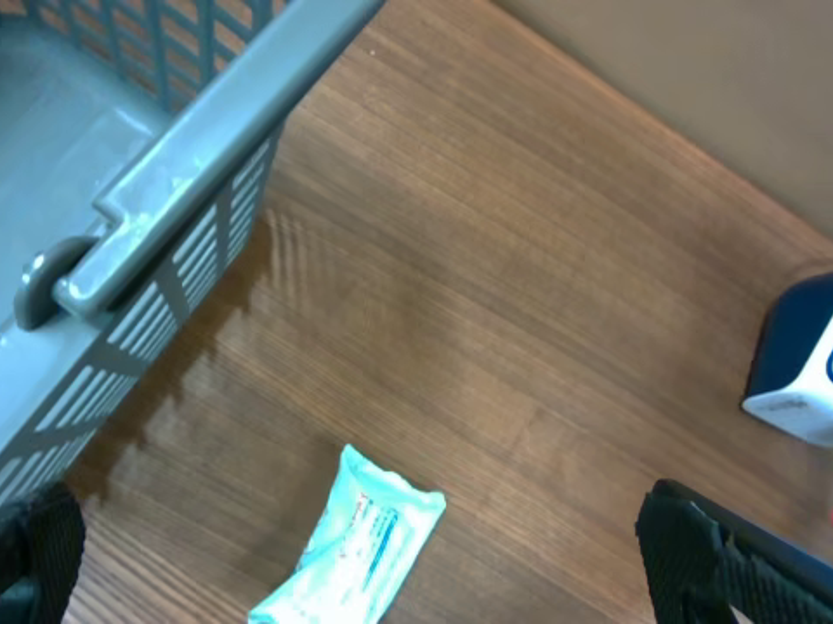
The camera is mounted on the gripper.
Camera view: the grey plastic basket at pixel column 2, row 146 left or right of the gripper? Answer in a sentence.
With respect to the fingers, the grey plastic basket is located on the left.
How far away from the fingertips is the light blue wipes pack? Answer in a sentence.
From the fingertips, the distance to the light blue wipes pack comes to 11.1 inches.
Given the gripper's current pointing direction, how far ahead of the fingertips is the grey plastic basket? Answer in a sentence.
For the fingertips to be even with the grey plastic basket, the arm must advance 11.7 inches.
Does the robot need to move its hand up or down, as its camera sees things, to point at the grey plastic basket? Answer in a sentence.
Seen from the hand camera, aiming at the grey plastic basket calls for a shift up.
